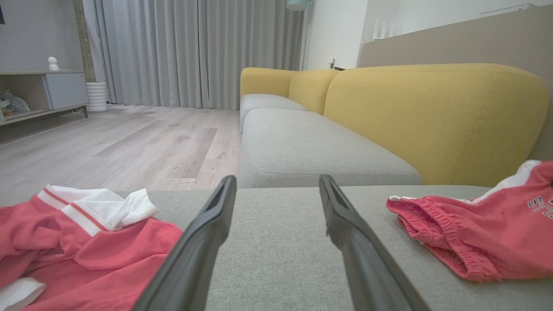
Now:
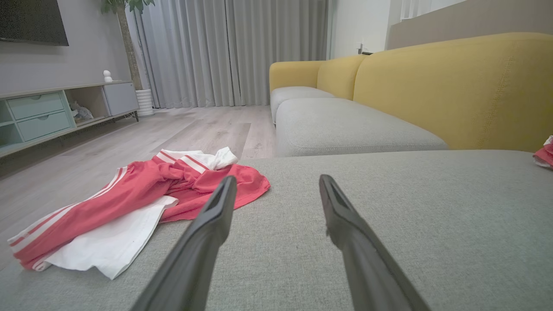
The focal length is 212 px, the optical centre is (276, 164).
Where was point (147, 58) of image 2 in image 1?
[106, 47]
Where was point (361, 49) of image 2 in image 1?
[333, 64]
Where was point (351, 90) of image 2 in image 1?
[322, 104]
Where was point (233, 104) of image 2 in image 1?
[200, 106]
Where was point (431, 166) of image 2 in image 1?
hidden
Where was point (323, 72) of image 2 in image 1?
[295, 83]
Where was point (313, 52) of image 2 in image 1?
[287, 61]
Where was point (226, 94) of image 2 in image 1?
[193, 95]
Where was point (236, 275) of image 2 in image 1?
out of view
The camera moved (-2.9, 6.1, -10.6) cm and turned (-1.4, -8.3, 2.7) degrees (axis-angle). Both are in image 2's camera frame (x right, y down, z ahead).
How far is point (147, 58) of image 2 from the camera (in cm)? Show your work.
Same point in image 1: (106, 47)
Lens distortion: too large to triangulate
Depth ~ 332.0 cm
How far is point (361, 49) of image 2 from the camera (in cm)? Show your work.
Same point in image 1: (333, 64)
Lens distortion: small
Corrected for the turn = (333, 64) rotated by (1.4, 8.3, -2.7) degrees = (363, 49)
Shift in x = 363 - 361 = 2 px, too small to triangulate
Depth ~ 213.8 cm
